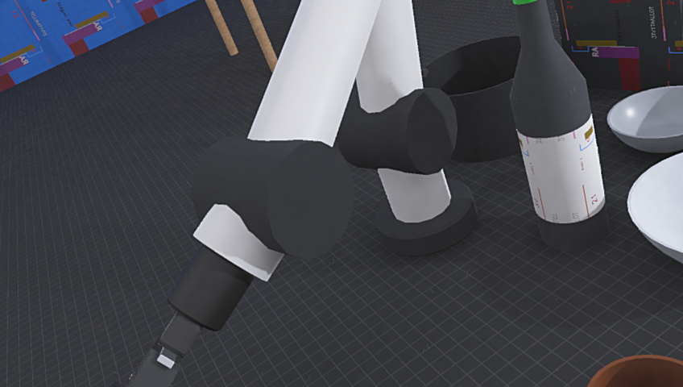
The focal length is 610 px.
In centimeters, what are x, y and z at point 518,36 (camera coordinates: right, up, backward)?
(28.0, 24.8, -97.0)

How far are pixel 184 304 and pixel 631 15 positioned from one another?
737 millimetres

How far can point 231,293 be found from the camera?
20.93 inches

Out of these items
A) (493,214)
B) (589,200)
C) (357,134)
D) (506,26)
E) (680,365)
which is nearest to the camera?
(680,365)

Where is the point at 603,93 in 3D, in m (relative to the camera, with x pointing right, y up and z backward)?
(0.413, 0.158, -0.963)

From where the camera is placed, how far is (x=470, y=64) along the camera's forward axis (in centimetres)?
103.2

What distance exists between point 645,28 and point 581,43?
0.106 metres

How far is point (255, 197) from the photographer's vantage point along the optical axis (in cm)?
50.1

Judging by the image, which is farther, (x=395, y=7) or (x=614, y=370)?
(x=395, y=7)

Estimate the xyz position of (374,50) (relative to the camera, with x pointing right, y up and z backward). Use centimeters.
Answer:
(3.7, 16.1, -69.0)

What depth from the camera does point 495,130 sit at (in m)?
0.882

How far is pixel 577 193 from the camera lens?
0.652 metres

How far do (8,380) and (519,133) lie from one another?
2.530 ft

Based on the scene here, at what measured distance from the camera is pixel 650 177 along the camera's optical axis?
0.670m

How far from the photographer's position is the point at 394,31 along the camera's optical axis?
2.240ft

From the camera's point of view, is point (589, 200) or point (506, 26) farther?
point (506, 26)

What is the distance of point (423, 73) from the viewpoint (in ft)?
3.255

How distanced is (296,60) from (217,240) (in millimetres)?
185

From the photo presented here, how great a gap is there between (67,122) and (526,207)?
168.0 cm

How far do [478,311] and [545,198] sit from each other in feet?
0.472

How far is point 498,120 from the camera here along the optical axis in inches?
34.42

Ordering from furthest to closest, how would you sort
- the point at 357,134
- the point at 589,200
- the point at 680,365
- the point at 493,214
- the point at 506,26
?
1. the point at 506,26
2. the point at 493,214
3. the point at 357,134
4. the point at 589,200
5. the point at 680,365
